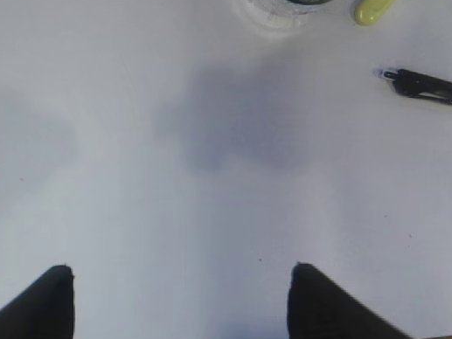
The lateral offset of the black pen at (418, 84) from the gripper fingertips is 15.6 cm right.
From where the picture was taken, the black pen at (418, 84) is about 28.2 cm away.
To point right at the black pen at (418, 84), the image-frame shift for the gripper is up.
